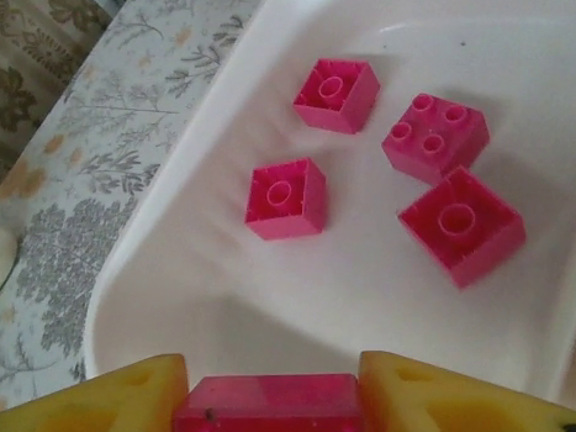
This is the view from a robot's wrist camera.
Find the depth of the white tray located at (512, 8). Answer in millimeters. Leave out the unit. 224
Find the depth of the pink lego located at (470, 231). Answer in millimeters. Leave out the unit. 172
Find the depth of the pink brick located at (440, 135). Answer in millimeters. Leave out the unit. 201
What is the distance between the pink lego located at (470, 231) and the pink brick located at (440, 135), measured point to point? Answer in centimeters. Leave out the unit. 4.8
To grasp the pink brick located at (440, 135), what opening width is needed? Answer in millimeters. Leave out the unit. 35
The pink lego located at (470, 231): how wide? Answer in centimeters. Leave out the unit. 3.7
